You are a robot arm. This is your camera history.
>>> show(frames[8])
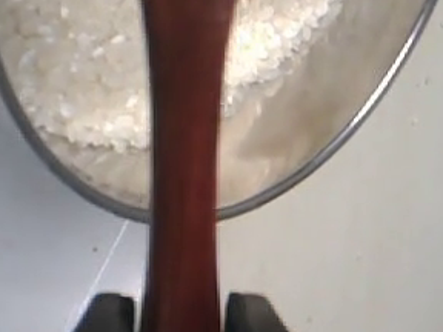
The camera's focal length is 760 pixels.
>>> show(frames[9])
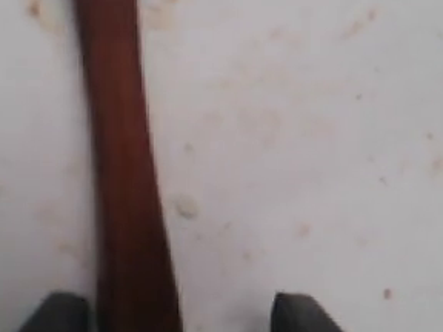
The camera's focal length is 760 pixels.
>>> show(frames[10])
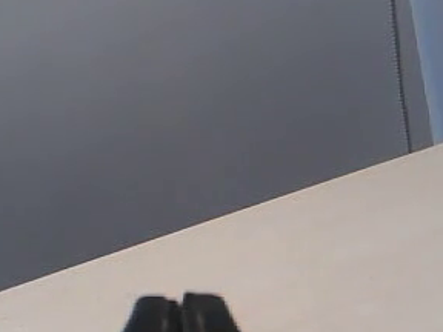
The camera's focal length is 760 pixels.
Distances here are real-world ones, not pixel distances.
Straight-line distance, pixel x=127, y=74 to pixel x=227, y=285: 37.8 centimeters.
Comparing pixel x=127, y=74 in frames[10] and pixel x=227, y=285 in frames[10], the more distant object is pixel x=127, y=74 in frames[10].
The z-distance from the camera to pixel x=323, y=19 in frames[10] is 95.1 centimeters.
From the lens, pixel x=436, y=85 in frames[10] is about 100.5 centimeters away.
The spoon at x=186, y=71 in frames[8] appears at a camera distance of 8.9 centimeters.
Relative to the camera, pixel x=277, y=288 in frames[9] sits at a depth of 14.2 centimeters.
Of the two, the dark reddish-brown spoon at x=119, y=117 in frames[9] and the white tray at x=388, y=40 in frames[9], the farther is the white tray.
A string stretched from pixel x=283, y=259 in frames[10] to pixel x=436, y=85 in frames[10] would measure 48.8 centimeters.
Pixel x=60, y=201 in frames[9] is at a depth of 11.6 centimeters.
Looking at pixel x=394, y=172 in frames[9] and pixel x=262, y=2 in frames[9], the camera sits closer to pixel x=262, y=2 in frames[9].
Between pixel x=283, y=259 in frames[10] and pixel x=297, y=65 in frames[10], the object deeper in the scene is pixel x=297, y=65 in frames[10].
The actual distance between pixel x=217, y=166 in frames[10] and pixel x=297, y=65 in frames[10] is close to 16.4 centimeters.
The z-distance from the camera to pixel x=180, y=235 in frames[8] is 9.7 centimeters.
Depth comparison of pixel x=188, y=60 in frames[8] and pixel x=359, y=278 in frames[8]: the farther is pixel x=359, y=278 in frames[8].
